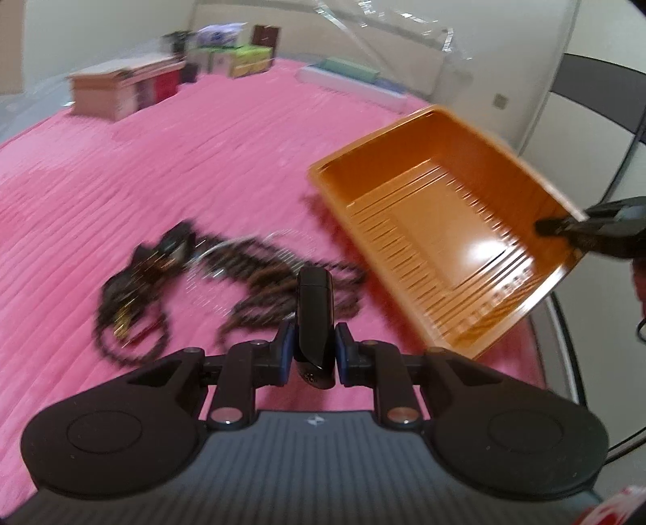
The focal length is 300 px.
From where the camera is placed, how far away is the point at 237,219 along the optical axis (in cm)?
29.9

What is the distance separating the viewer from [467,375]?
0.077 m

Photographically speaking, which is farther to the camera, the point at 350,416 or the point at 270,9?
the point at 270,9

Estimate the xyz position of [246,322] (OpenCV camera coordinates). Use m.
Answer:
(-0.052, 0.049, 0.217)

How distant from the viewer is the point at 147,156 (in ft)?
1.152

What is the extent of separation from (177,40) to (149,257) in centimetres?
71.2

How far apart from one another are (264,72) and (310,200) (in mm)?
777

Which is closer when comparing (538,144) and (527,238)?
(527,238)

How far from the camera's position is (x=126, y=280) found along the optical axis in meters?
0.193

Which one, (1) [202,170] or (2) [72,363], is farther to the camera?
(1) [202,170]

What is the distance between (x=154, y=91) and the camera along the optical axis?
49.9 cm

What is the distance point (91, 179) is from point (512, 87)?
6.582ft

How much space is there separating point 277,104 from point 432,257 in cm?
50.0

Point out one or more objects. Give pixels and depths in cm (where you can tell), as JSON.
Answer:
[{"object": "silver chain", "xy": [217, 272]}, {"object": "pink bedspread", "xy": [169, 170], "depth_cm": 33.9}, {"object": "tray", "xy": [436, 225], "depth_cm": 32.3}]

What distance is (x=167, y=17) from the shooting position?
1150 millimetres

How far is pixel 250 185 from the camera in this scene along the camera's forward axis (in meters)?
0.350

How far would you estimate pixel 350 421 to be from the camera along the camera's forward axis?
60 mm

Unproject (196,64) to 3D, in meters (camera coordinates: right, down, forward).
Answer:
(-0.332, -0.531, 0.663)
